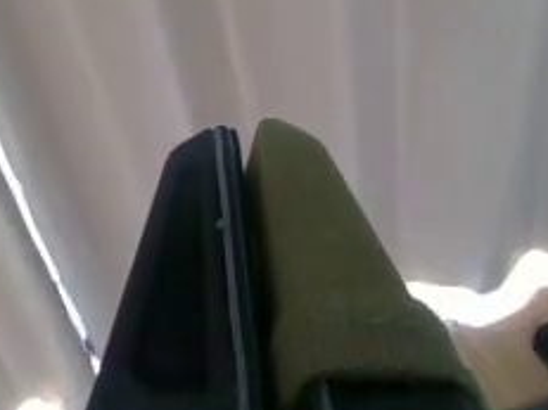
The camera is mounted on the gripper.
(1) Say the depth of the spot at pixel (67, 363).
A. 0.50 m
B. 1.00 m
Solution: B
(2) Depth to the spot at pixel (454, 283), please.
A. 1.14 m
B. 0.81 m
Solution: A
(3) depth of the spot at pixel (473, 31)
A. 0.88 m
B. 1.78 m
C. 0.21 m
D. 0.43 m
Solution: A
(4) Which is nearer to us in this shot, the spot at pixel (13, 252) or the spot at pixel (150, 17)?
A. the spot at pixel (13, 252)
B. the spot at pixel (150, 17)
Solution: B
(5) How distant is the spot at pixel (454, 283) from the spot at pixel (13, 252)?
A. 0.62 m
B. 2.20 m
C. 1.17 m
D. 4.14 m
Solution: A
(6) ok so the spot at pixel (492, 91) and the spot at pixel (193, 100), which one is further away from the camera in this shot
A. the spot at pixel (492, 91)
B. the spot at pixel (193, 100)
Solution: A
